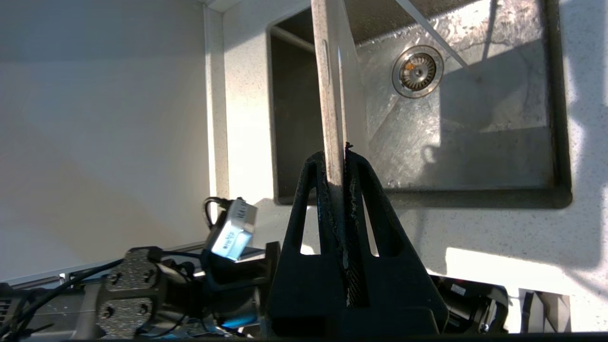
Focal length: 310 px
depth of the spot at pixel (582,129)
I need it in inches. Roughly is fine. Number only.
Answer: 14
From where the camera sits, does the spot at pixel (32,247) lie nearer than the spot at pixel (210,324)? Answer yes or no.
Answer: No
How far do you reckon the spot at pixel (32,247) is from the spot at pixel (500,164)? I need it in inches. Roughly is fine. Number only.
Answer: 33
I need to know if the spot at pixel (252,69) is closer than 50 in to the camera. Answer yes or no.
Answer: Yes
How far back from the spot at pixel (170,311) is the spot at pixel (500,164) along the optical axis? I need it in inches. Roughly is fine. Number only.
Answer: 12
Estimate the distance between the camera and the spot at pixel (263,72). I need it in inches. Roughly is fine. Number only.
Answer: 28
